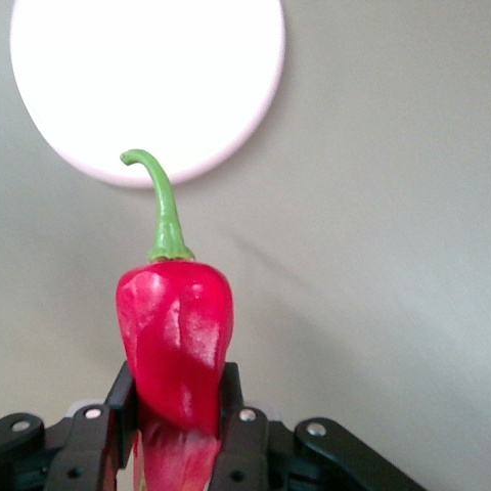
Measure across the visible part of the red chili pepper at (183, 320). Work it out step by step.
True size: about 3.8 cm
Opposite edges: (119, 320), (233, 320)
Apparent size = 233 - 119 = 114 px
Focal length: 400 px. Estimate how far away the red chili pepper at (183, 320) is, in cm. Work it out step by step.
Distance = focal length * true size / apparent size = 400 * 3.8 / 114 = 13.3 cm
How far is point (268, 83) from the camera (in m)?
0.276
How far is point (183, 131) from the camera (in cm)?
28.9
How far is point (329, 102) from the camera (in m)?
0.285
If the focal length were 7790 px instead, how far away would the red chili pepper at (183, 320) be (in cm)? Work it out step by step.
Distance = focal length * true size / apparent size = 7790 * 3.8 / 114 = 259.7 cm
